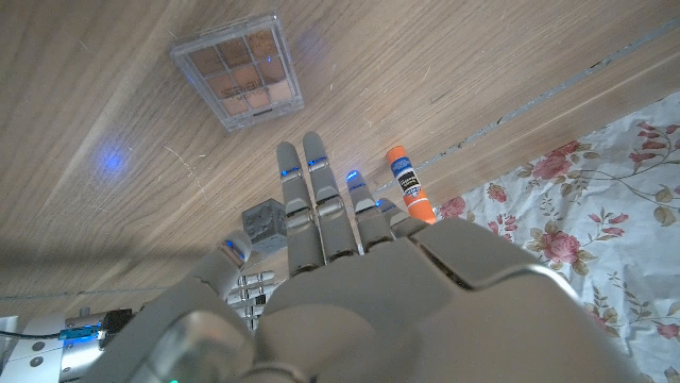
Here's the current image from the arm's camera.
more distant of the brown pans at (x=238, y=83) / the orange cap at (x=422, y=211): the orange cap
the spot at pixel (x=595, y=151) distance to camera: 473 millimeters
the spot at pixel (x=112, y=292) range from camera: 491 millimeters
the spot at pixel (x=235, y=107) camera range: 196 millimeters
